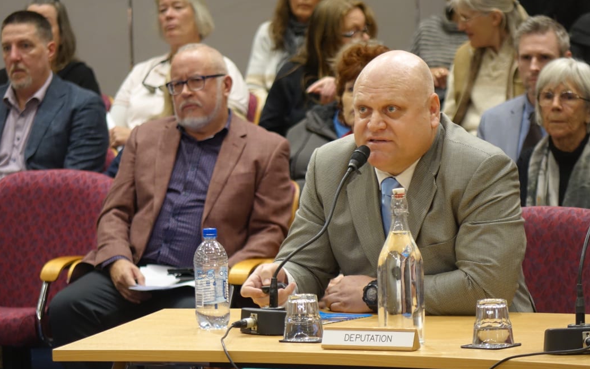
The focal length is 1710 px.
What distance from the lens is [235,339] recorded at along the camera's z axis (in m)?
3.65

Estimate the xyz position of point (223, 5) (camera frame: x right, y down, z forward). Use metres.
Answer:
(-0.53, -1.32, 12.61)

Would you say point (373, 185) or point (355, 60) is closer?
point (373, 185)

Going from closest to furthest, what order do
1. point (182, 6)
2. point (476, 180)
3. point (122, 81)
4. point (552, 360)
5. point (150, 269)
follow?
point (552, 360)
point (476, 180)
point (150, 269)
point (182, 6)
point (122, 81)

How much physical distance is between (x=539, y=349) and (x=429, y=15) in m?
8.84

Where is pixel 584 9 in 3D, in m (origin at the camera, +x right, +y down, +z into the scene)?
(1.61, -0.97, 9.52)

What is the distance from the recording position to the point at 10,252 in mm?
7145

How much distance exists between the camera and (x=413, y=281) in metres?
3.54

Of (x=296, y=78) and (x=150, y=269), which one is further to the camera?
(x=296, y=78)

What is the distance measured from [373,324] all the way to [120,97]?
22.2 feet

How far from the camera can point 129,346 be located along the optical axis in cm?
350

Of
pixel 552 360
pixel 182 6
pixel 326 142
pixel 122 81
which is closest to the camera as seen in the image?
pixel 552 360

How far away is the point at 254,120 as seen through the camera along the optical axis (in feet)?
31.6

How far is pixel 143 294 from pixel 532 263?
182 cm

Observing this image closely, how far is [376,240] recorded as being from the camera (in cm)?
455

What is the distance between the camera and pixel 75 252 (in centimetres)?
709

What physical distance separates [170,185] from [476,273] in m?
2.89

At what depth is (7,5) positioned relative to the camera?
12969 millimetres

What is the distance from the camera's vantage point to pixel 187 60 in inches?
284

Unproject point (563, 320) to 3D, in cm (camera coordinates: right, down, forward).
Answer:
(62, 31, 393)

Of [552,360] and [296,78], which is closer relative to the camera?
[552,360]

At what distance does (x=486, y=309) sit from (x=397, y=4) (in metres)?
8.90

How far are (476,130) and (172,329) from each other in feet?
15.7
